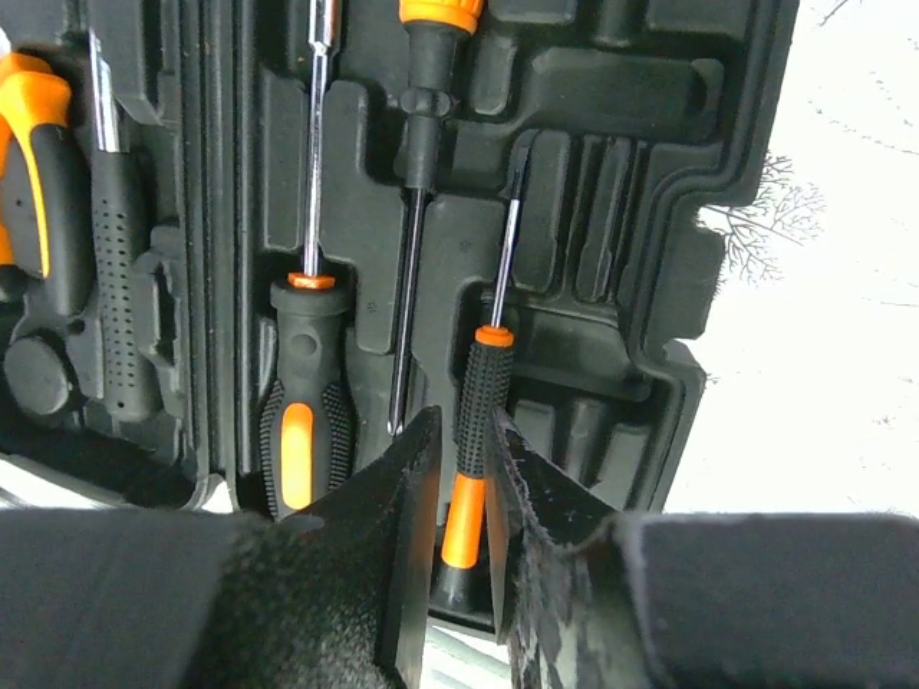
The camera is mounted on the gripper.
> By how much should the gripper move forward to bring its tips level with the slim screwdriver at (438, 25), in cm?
7.1 centimetres.
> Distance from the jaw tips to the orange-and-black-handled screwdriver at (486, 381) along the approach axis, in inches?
0.7 inches.
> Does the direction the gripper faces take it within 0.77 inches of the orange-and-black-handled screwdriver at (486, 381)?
Yep.
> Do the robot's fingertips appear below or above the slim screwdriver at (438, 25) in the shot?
Below.
